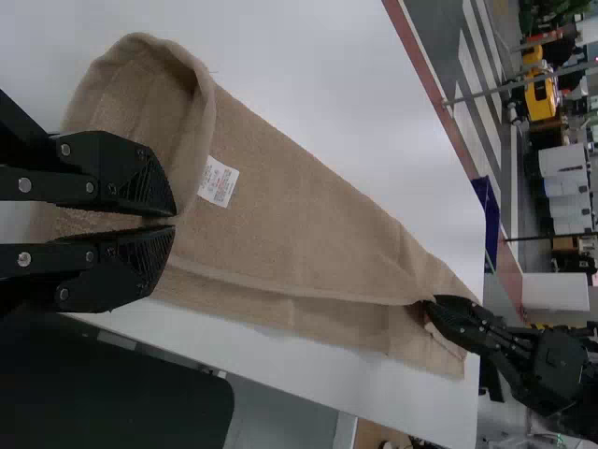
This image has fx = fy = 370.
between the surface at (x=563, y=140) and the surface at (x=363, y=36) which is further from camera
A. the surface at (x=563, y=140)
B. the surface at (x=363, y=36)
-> A
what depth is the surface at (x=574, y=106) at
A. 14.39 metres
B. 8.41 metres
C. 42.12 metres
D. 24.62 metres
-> B
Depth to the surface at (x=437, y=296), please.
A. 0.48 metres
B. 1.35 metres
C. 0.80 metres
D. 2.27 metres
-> A
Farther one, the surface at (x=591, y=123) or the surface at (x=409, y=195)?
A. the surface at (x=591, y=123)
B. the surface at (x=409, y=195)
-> A
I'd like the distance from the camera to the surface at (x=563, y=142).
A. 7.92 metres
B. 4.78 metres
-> A
